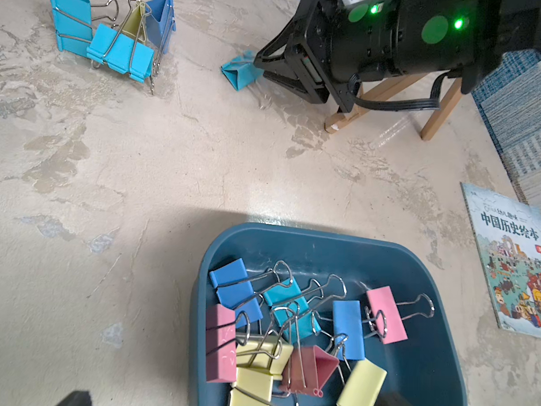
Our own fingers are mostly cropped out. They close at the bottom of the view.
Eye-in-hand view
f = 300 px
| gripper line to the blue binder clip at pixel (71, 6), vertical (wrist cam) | 13.8 centimetres up |
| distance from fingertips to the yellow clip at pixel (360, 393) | 20.8 centimetres |
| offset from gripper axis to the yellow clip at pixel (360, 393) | 10.7 centimetres right, 14.0 centimetres down |
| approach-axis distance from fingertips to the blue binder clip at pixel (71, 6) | 24.6 centimetres |
